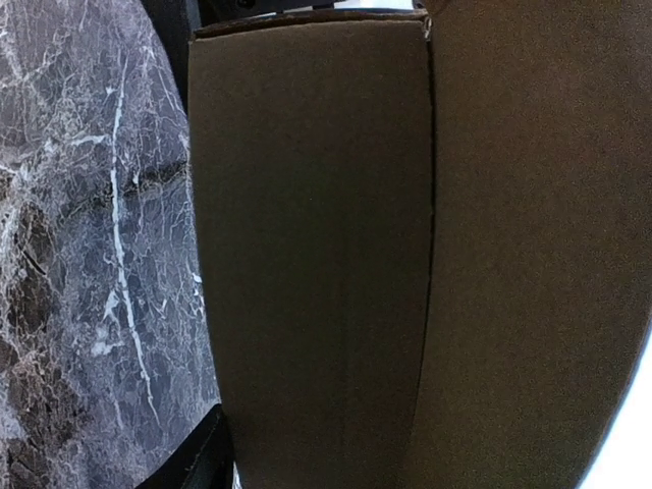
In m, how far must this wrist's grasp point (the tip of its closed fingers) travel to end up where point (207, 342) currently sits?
0.215

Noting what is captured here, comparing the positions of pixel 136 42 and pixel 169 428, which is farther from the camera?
pixel 136 42

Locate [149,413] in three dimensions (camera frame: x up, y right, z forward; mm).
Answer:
(-109, -108, 190)

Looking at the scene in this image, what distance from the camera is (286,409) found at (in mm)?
78

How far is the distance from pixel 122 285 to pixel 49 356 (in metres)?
0.074

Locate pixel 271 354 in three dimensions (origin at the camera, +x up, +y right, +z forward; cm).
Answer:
(-2.4, -1.0, 7.6)

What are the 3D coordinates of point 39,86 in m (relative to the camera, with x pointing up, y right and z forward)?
(0.092, -0.161, 0.143)

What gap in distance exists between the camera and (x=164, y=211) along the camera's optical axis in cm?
26.4

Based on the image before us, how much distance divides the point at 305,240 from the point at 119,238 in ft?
0.609

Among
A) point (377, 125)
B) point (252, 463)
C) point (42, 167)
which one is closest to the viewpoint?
point (377, 125)

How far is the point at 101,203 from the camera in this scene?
0.629 ft

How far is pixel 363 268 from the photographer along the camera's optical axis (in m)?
0.069

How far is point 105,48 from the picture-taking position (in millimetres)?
203

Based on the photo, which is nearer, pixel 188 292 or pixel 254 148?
pixel 254 148

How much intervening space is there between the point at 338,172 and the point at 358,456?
0.070 metres

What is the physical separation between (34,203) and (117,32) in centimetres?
17.4

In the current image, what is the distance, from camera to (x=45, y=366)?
0.416 feet

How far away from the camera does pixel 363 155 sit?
63 mm

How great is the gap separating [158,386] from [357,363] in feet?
0.627

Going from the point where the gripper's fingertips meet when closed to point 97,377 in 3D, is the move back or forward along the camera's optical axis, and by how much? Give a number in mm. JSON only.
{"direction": "forward", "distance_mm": 64}

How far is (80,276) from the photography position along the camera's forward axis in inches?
6.50

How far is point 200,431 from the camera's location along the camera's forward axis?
7.5 cm

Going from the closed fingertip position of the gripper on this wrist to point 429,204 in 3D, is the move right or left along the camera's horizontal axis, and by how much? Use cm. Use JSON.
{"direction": "right", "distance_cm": 2.1}

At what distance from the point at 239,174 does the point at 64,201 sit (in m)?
0.159

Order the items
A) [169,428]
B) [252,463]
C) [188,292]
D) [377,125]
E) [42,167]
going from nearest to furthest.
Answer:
[377,125] → [252,463] → [42,167] → [169,428] → [188,292]

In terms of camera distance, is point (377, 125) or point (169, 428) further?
point (169, 428)

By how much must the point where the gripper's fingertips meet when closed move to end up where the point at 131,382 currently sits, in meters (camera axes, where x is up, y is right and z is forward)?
(-0.033, -0.115, 0.091)
